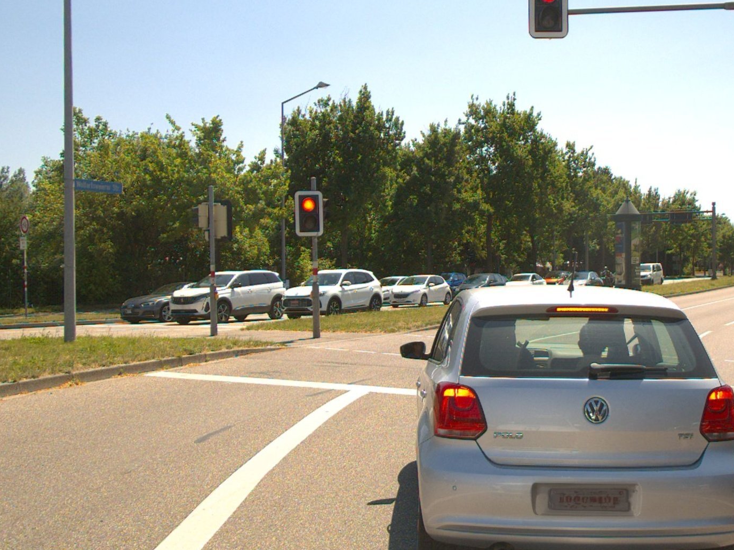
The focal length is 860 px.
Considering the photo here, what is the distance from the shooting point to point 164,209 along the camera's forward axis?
39.6m

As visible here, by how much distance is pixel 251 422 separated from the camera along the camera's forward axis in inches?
357

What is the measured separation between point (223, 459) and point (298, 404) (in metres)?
2.99

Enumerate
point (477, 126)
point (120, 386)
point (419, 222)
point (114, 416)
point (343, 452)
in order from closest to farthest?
point (343, 452) → point (114, 416) → point (120, 386) → point (419, 222) → point (477, 126)

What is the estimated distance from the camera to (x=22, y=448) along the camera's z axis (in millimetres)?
7689

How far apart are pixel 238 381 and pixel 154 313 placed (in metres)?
18.7

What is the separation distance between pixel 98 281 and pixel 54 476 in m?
33.5

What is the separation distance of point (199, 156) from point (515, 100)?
30.3 metres

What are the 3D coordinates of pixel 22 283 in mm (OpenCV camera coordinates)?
(-14943, 352, 38701)

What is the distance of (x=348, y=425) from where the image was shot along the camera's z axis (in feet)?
29.1

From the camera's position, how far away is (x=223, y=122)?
3736 centimetres

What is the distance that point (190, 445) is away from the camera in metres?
7.80

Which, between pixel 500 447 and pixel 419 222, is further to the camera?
pixel 419 222

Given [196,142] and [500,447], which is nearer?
[500,447]

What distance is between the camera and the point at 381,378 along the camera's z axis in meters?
12.9

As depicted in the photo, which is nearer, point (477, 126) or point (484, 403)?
point (484, 403)

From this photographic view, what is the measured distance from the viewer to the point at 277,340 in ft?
63.4

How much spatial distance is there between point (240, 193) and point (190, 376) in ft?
87.4

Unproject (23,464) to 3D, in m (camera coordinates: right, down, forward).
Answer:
(-2.73, 1.45, 7.11)

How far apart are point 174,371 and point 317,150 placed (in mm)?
33029

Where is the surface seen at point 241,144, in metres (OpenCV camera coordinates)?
(-5.29, -5.28, 36.99)

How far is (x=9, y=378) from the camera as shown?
1120 centimetres

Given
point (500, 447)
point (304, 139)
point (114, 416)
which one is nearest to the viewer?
point (500, 447)
